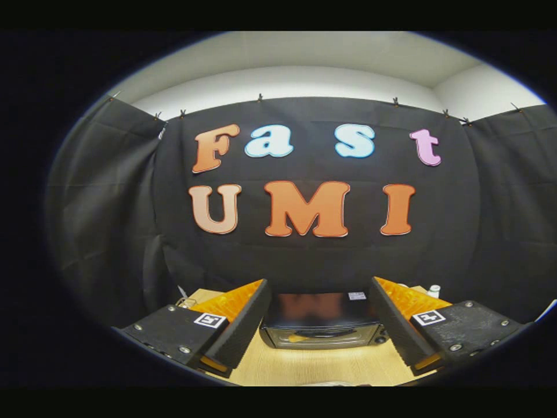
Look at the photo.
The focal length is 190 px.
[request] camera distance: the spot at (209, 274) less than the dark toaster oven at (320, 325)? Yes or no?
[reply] No.
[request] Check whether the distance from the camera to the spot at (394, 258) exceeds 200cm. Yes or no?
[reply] No.
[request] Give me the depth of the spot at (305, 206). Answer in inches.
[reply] 35.7in.
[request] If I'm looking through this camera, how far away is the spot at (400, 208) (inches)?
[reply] About 31.8in from the camera.
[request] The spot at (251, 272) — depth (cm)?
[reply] Estimated at 99.4cm.
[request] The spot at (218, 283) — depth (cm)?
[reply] It's roughly 105.1cm from the lens.
